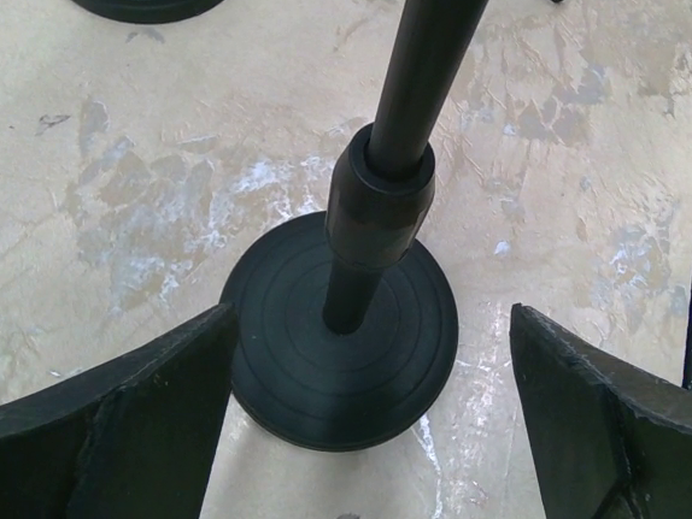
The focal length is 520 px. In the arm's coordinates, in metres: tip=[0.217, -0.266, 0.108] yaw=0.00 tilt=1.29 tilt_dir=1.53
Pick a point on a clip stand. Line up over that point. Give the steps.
Clip stand: pixel (338, 290)
Spot straight below the gripper: (354, 376)
Offset right in the picture ≈ -0.010 m
Offset up in the picture ≈ 0.022 m
Picture right, in the arm's axes = (cos(yaw), sin(yaw)) = (cos(0.00), sin(0.00)) = (1.000, 0.000)
Picture up, in the arm's axes = (-sin(yaw), cos(yaw)) = (0.000, 1.000)
Move = offset right × picture right + offset up × picture up = -0.010 × (1.000, 0.000) + 0.022 × (0.000, 1.000) = (-0.010, 0.022) m
Target = tip + move = (0.217, -0.266) + (-0.010, 0.022) = (0.207, -0.244) m
Distance to move = √((-0.010)² + 0.022²) = 0.024 m
Lined up before moving (within 0.02 m)? 0.024 ≥ 0.02, so no
